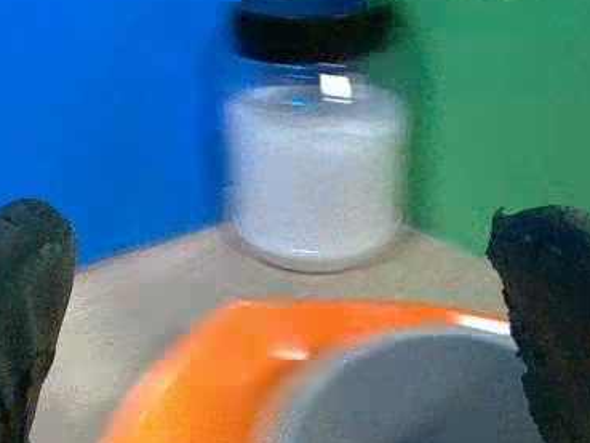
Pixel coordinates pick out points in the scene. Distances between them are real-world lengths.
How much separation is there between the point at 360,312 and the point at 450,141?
14.8 cm

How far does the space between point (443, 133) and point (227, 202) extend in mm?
159

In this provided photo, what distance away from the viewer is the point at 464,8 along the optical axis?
0.338 meters

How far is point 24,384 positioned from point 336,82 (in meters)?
0.302

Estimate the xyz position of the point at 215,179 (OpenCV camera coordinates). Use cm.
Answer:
(-5.6, -2.9, 44.9)

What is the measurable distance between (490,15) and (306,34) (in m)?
0.091

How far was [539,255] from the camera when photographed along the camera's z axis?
0.294 ft

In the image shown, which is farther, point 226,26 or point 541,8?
point 226,26

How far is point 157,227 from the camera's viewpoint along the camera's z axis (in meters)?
0.439

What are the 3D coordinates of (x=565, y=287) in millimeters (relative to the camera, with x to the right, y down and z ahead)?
(33, 8, 84)

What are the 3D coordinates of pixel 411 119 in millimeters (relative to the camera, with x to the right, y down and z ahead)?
(69, -61, 394)

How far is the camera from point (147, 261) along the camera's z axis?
1.396 ft

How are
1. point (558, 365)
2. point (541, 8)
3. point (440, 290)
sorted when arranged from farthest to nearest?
point (440, 290), point (541, 8), point (558, 365)

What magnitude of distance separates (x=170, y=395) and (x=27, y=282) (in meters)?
0.184

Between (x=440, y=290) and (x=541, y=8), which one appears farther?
(x=440, y=290)

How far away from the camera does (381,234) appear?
16.38 inches

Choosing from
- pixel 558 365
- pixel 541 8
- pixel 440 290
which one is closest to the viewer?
pixel 558 365

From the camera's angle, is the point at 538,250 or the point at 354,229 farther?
the point at 354,229

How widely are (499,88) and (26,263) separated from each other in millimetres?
302

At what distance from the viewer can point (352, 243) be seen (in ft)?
1.321

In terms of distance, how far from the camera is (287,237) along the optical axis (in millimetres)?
392

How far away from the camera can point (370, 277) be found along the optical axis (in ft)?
1.312

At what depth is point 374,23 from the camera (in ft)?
1.148
